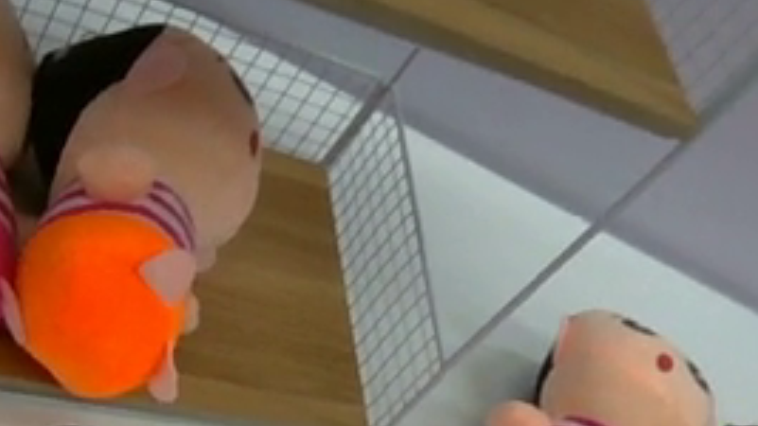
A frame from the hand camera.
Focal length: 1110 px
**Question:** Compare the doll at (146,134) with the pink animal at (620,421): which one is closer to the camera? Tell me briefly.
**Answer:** The doll is nearer the lens.

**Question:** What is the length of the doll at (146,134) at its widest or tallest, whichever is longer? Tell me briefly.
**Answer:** It's 155 mm long.

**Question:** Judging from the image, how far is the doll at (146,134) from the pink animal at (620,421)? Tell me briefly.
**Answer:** My estimate is 282 mm.

